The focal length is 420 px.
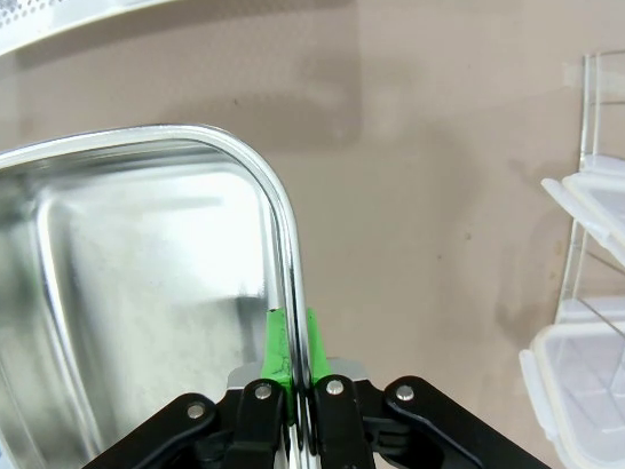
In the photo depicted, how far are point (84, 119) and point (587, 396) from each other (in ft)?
1.670

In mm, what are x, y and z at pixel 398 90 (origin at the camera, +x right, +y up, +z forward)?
(60, 100, 274)

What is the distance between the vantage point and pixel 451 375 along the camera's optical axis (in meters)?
0.312

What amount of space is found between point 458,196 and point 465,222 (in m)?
0.020

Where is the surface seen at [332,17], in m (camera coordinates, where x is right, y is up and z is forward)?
(0.014, 0.155, 0.269)

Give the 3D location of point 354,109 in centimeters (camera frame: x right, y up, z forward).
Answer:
(2.9, 8.8, 28.1)

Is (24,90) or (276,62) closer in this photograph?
(276,62)

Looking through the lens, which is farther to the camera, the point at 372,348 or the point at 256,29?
the point at 372,348

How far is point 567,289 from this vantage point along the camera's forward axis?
0.939ft

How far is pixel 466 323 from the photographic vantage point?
11.87 inches

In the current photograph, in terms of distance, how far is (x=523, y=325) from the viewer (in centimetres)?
29.6

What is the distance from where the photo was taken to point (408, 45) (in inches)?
10.51

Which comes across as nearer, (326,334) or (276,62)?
(276,62)

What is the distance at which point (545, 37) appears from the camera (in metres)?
0.252

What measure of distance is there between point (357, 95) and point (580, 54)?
180mm

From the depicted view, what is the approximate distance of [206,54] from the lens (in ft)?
0.935

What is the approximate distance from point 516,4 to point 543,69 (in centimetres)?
5.3

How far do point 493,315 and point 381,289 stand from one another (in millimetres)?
92

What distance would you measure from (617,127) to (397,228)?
0.652 ft

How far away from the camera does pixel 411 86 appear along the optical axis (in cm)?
27.3

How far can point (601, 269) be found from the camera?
27.9cm
